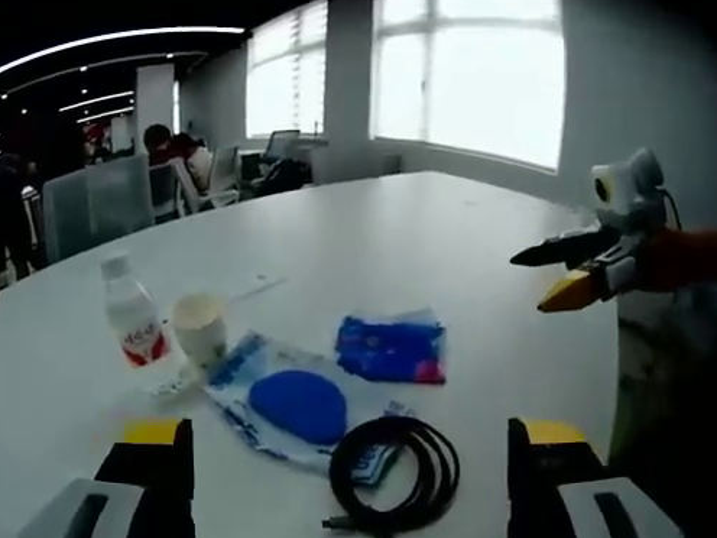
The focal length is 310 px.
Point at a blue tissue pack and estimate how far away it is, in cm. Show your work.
Position in the image: (393, 349)
Endpoints: (334, 347), (444, 347)
Size in pixels = 444 − 334 = 110 px
Actual size ≈ 13.9 cm
Depth = focal length × actual size / size in pixels = 310 × 13.9 / 110 = 39.2 cm
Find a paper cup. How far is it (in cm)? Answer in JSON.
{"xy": [200, 329], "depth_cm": 29.2}
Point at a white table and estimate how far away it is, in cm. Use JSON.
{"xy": [393, 236], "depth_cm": 73.1}
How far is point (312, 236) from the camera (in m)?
0.725
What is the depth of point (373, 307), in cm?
47.0
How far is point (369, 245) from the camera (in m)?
0.681
